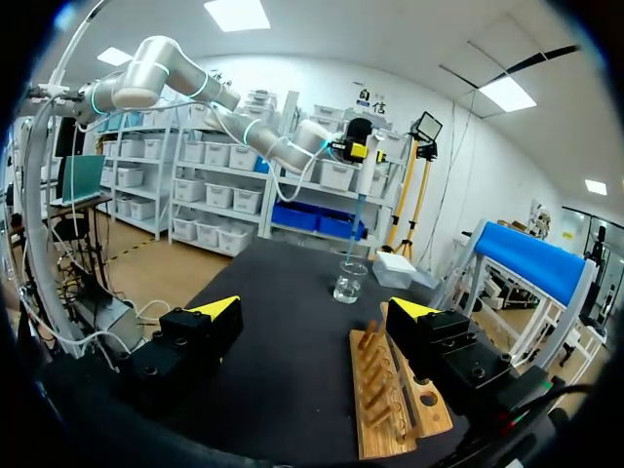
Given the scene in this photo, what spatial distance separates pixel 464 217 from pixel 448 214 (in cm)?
31.2

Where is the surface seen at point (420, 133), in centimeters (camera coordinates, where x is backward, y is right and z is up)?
(-148.7, 90.8, 83.0)

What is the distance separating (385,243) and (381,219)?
45.2 centimetres

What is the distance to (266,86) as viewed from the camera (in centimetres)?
206.2

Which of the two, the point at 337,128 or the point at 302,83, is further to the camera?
the point at 302,83

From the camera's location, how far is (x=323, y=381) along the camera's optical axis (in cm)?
22.9

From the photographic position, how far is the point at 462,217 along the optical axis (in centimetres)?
235.6

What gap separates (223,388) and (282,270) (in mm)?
376

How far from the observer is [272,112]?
1.868m

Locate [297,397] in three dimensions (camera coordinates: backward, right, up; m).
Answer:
(-0.196, -0.023, -0.215)

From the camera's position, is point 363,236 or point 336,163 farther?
point 363,236

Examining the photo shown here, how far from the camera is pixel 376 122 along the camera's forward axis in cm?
213.9

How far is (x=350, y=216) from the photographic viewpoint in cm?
227.9

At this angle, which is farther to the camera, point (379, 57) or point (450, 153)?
point (450, 153)

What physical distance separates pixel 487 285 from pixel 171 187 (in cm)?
416.8

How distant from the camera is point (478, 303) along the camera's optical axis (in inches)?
52.55

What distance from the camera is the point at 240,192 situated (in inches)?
75.13
